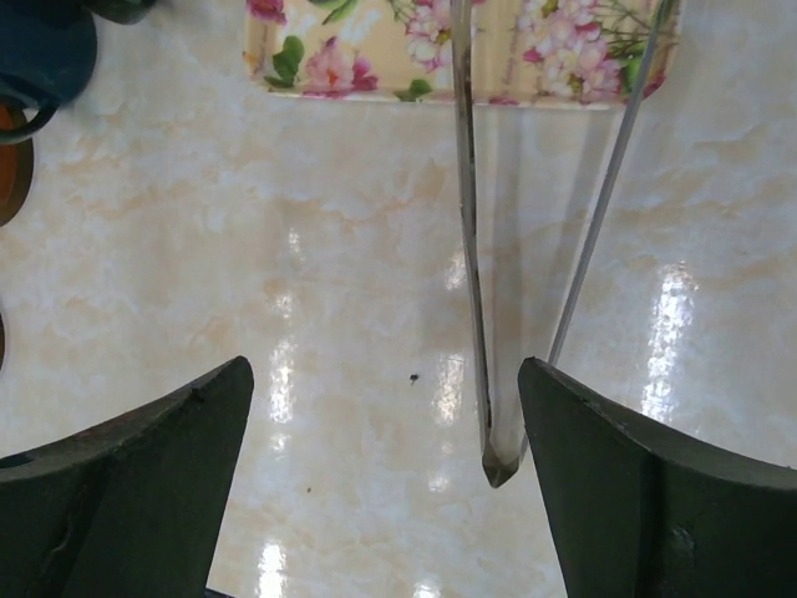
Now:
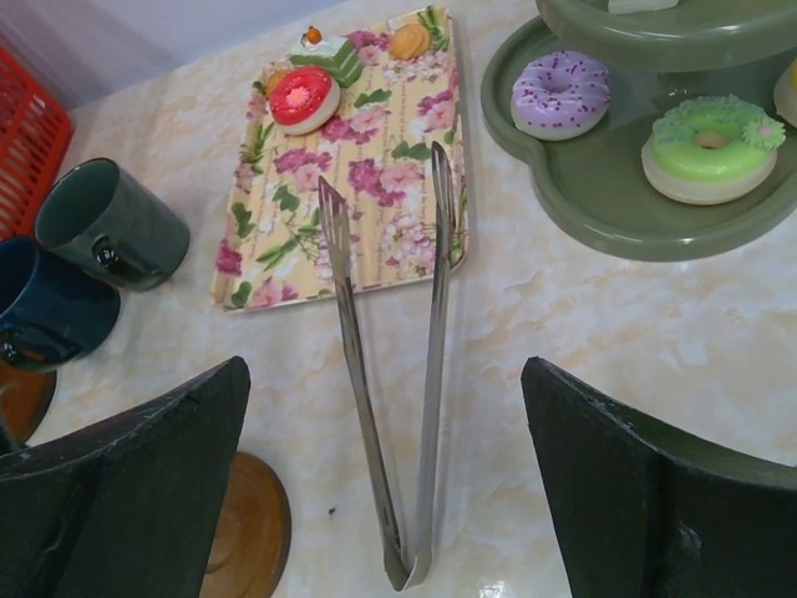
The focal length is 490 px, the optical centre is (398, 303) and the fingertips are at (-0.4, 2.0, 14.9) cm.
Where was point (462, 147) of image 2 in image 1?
out of view
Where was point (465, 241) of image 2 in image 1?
[668, 57]
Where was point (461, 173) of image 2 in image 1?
out of view
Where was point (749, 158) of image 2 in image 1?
out of view
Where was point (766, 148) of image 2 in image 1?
out of view
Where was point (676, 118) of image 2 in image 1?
out of view
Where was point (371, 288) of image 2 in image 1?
[499, 102]
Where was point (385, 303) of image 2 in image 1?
[511, 124]
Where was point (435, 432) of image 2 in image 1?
[552, 318]
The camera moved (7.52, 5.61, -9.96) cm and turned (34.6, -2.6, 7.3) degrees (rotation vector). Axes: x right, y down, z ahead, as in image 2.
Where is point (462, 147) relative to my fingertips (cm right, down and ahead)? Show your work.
Same point in image 1: out of view, so can't triangulate
Depth by eye ≈ 36.7 cm
Right of the camera = (x - centre x) * depth / focal length = (462 - 398) * 36.7 / 490 = 4.8 cm
Down from the camera = (y - centre y) * depth / focal length = (147 - 303) * 36.7 / 490 = -11.7 cm
Offset = (right, down, depth) - fingertips = (4.8, -11.7, 36.7) - (-0.4, 2.0, 14.9) = (5.2, -13.7, 21.8) cm
Between the fingers? no
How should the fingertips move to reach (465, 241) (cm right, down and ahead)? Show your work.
Same point in image 1: (668, 57)
Lens distortion: small
With the camera's turn undone = (668, 57) rotated by (-34.6, 2.6, -7.3) degrees = (652, 339)
Disparity in x = 652 - 465 = 187 px
Pixels from centre = 652 - 398 = 254 px
Depth = (focal length * move right - pixels from centre * move ahead) / disparity = (490 * 7.52 - 254 * (-9.96)) / 187 = (3684.8 - (-2529.84)) / 187 = 6214.64 / 187 = 33.2 cm
Right of the camera = (x - centre x) * depth / focal length = (465 - 398) * 33.2 / 490 = 4.5 cm
Down from the camera = (y - centre y) * depth / focal length = (241 - 303) * 33.2 / 490 = -4.2 cm
Offset = (right, down, depth) - fingertips = (4.5, -4.2, 33.2) - (-0.4, 2.0, 14.9) = (4.9, -6.2, 18.3) cm
Between the fingers? no
